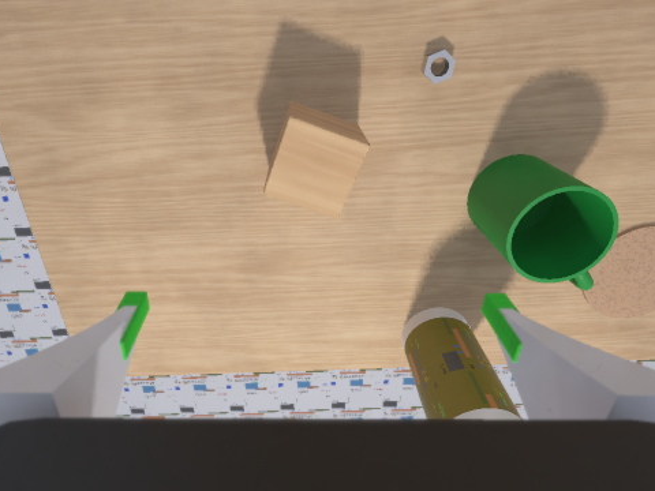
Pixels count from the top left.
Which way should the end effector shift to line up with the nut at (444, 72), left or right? right
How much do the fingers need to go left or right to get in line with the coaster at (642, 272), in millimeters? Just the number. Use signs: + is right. +294
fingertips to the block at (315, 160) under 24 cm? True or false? True
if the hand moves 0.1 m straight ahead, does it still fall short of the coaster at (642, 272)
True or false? True
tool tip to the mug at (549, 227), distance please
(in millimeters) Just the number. 284
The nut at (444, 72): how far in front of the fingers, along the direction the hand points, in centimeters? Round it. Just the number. 21
